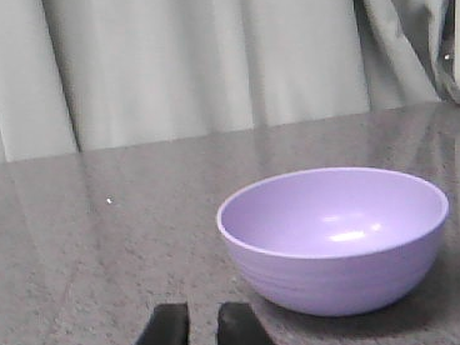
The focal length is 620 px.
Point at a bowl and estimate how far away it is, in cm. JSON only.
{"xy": [331, 241], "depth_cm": 41.4}
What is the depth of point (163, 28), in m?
0.77
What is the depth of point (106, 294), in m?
0.43
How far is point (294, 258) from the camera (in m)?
0.32
